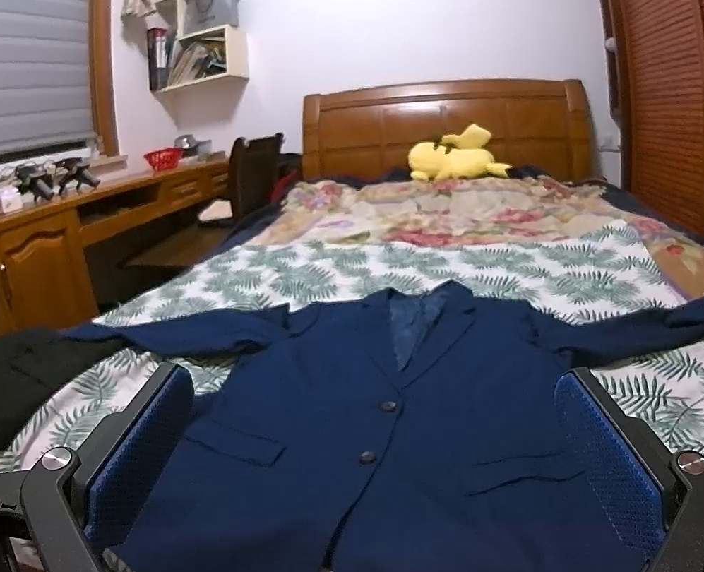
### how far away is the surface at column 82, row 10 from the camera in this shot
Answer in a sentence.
Looking through the camera, the surface at column 82, row 10 is about 1.505m away.

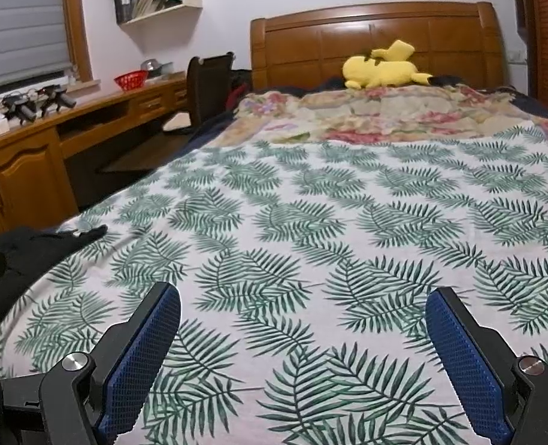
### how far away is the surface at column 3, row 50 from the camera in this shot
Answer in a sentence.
Looking through the camera, the surface at column 3, row 50 is about 1.303m away.

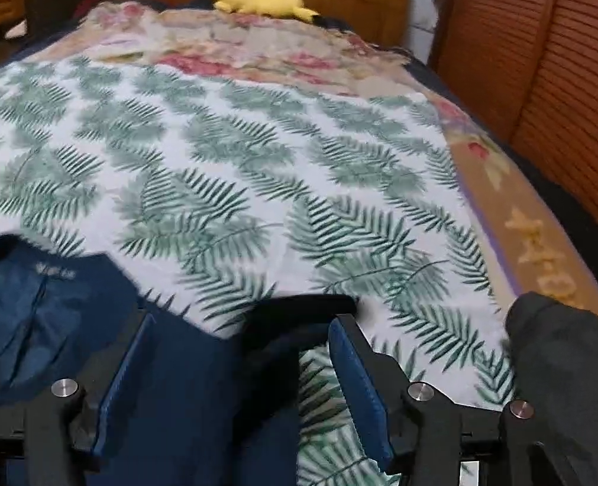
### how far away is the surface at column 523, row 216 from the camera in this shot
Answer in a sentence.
Looking through the camera, the surface at column 523, row 216 is about 0.479m away.

